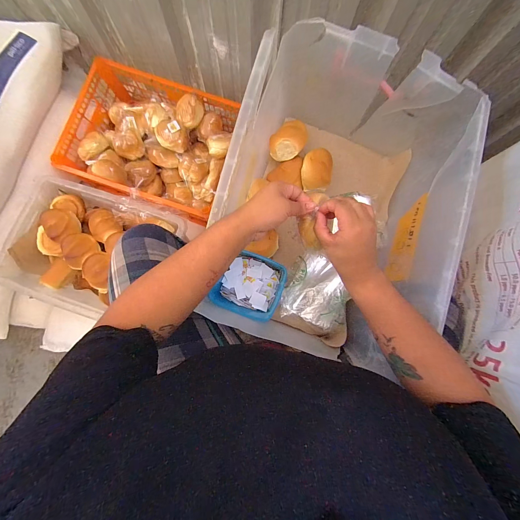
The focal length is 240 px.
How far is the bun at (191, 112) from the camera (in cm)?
64.1
